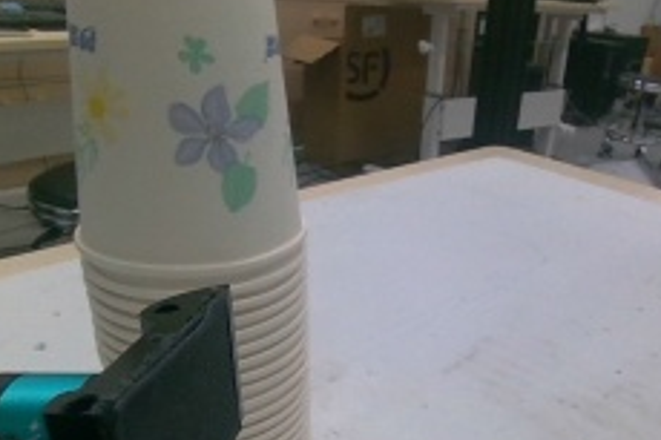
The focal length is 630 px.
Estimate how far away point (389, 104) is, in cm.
267.8
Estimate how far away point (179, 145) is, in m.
0.164
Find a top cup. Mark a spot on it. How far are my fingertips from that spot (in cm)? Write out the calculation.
Where the fingertips would meet: pixel (470, 357), depth ~ 11.4 cm
Top cup: pixel (182, 119), depth ~ 16.2 cm
Ahead = object depth - fingertip depth = 16.2 - 11.4 = 4.8 cm
Right of the fingertips ~ -7.1 cm
Down from the fingertips ~ -5.9 cm
Total distance = sqrt(ahead**2 + right**2 + down**2) = sqrt(4.8**2 + (-7.1)**2 + (-5.9)**2) = 10.4 cm
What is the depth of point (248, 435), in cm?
21.5
